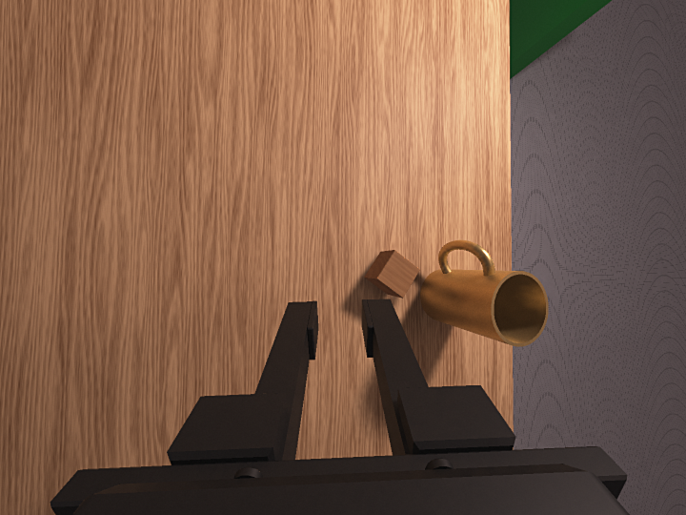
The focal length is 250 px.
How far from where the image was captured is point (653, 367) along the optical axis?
1760mm

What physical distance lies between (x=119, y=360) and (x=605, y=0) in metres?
1.803

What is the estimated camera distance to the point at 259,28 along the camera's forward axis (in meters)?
0.270

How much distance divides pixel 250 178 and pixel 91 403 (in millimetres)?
247

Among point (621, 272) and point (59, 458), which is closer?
point (59, 458)

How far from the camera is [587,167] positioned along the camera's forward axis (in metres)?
1.631

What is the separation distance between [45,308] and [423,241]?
0.375 meters

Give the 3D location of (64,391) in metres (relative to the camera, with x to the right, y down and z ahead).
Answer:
(-0.239, 0.115, 0.216)

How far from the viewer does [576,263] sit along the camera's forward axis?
157.8 cm

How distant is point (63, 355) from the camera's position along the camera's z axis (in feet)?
0.709

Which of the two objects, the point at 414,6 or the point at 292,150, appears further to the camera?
the point at 414,6

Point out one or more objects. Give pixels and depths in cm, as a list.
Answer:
- block (392, 273): 26.4 cm
- mug (476, 298): 23.0 cm

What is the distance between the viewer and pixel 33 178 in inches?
8.43

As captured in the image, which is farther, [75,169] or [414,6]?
[414,6]

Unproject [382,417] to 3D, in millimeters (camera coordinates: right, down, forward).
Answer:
(47, 188, 296)

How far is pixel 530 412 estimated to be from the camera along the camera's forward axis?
1.437m

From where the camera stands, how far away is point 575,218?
1.585m

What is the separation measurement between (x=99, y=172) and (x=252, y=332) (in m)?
0.202
